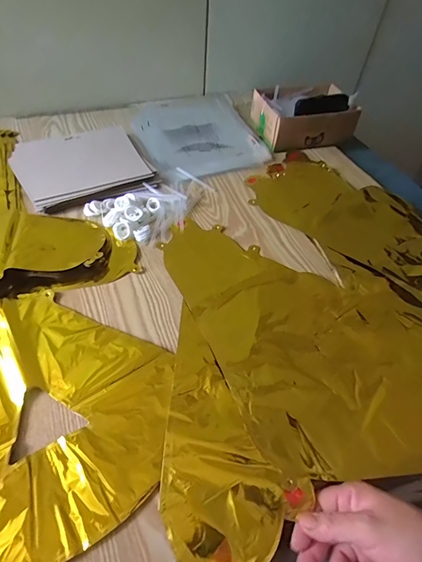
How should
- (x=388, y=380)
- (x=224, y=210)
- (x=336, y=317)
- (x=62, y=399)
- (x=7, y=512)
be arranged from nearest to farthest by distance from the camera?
1. (x=7, y=512)
2. (x=62, y=399)
3. (x=388, y=380)
4. (x=336, y=317)
5. (x=224, y=210)

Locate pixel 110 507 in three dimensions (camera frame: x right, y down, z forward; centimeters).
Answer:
(-8.9, 20.1, 31.4)

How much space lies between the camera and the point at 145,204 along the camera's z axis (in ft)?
1.893

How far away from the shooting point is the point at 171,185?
0.623 metres

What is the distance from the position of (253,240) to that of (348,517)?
0.372 metres

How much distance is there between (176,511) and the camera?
315 millimetres

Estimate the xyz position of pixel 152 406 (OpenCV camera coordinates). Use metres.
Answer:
(-0.061, 0.131, 0.370)

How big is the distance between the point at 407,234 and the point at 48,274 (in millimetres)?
560

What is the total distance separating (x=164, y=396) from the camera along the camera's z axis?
37.8 cm

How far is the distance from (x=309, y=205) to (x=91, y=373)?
0.452 meters

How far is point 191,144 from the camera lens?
2.264ft

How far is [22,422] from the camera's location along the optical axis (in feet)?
1.170

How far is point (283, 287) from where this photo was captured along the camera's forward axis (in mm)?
487

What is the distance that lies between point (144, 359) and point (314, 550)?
23.9 cm

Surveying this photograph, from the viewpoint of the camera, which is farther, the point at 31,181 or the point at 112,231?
the point at 31,181

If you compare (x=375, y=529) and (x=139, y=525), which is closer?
(x=375, y=529)

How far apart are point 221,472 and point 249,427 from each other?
4.8 cm

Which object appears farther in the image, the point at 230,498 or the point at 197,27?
the point at 197,27

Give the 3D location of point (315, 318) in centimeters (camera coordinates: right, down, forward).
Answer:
(13.5, 4.8, 45.9)

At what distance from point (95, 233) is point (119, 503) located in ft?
1.152

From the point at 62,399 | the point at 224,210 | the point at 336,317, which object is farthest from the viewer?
the point at 224,210

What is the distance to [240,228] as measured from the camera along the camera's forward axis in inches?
22.30

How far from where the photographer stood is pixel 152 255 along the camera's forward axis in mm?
517
